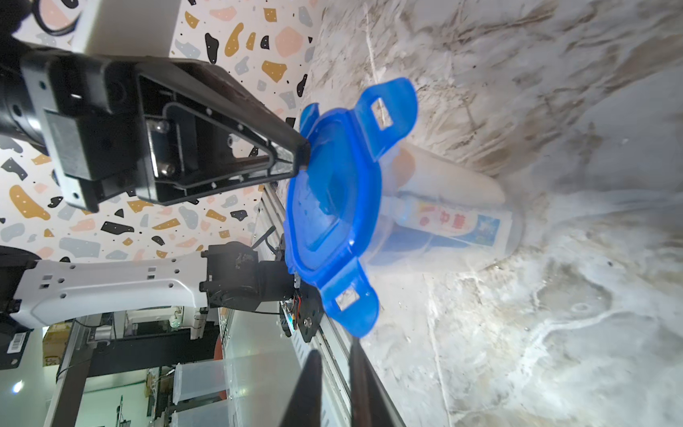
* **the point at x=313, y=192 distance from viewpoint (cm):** 14
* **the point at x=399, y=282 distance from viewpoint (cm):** 28
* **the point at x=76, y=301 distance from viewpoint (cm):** 31
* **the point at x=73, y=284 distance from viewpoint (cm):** 31
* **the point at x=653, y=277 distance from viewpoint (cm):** 14
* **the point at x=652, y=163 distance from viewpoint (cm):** 14
